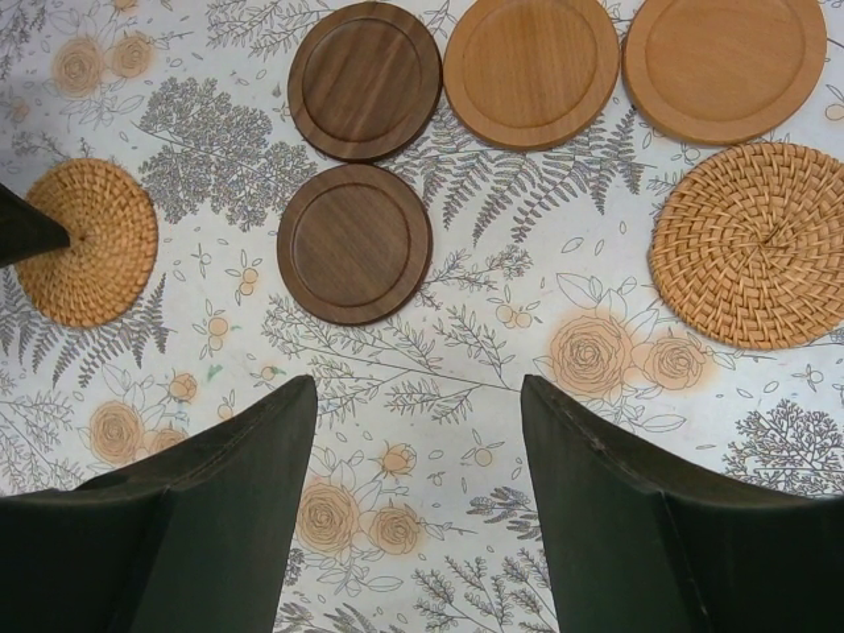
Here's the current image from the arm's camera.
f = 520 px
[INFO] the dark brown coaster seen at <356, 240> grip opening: 8.9 cm
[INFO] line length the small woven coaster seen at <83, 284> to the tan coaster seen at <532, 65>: 29.8 cm
